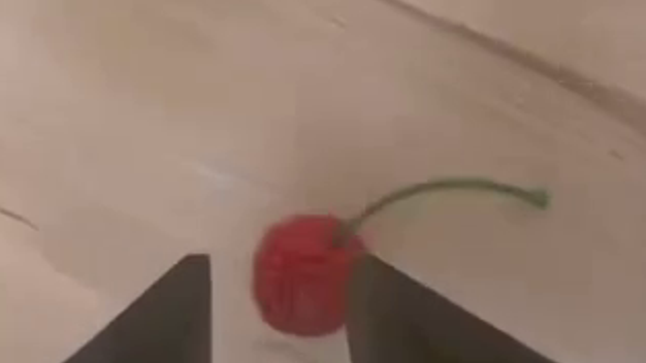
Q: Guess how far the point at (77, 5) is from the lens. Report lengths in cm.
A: 15.6
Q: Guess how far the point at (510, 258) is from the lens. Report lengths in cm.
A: 13.9
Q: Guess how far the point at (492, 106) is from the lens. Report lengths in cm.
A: 13.7
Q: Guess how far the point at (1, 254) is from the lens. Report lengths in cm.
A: 16.7
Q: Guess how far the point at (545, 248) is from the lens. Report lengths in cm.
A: 13.7
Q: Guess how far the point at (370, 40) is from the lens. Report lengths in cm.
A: 14.1
